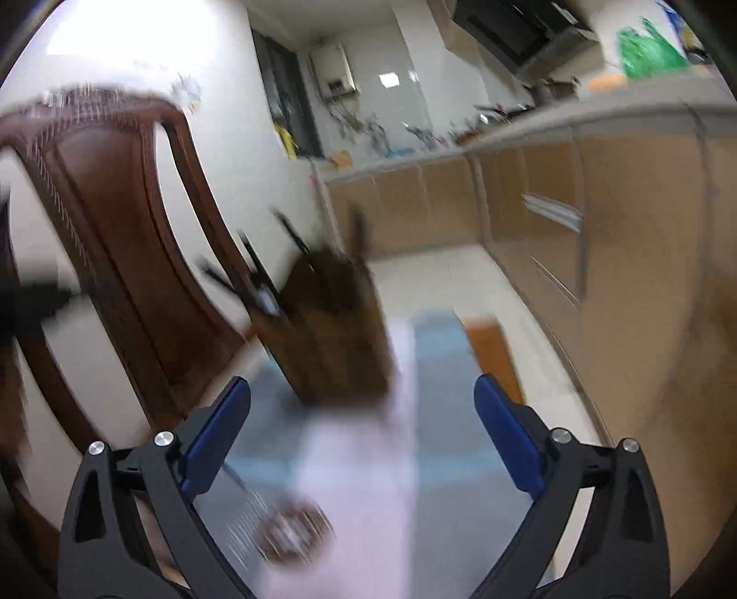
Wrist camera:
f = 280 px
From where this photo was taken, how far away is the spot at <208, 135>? 0.898 m
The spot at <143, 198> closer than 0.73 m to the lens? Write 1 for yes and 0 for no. 1
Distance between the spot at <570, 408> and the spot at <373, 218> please 1.972 m
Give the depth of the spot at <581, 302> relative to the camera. 0.616 m
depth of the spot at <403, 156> 2.007 m
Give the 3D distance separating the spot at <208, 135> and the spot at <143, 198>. 0.854 m
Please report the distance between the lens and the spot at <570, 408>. 0.631 m
